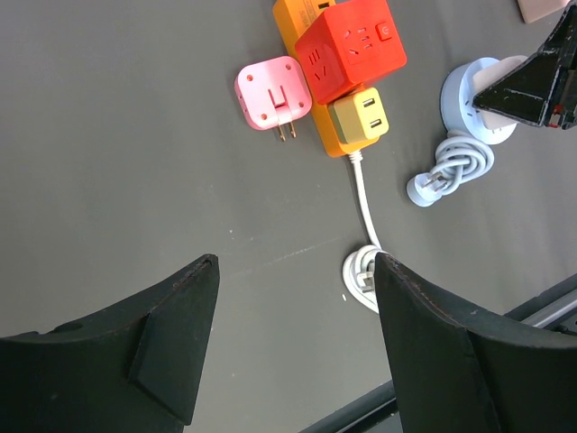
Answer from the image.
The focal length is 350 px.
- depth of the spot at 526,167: 18.7 inches
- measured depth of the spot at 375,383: 15.8 inches
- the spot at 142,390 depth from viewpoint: 3.1 inches
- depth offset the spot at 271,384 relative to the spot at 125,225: 2.2 inches
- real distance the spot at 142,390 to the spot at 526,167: 21.3 inches
